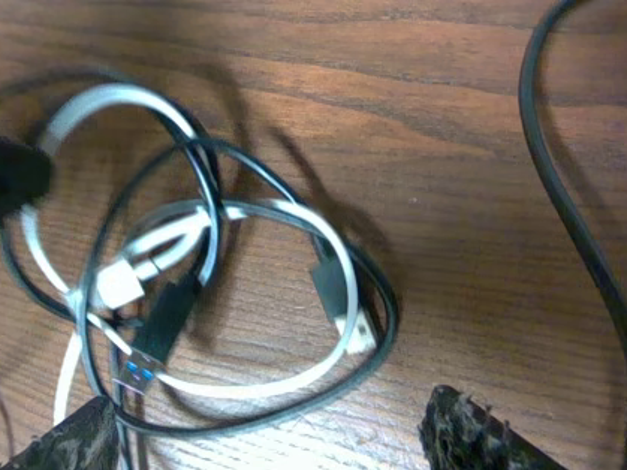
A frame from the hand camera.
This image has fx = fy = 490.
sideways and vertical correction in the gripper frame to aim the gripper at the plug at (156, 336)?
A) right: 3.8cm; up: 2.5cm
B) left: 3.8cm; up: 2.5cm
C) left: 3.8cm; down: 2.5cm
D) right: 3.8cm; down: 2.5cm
C
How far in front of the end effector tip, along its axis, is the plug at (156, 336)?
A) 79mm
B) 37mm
A
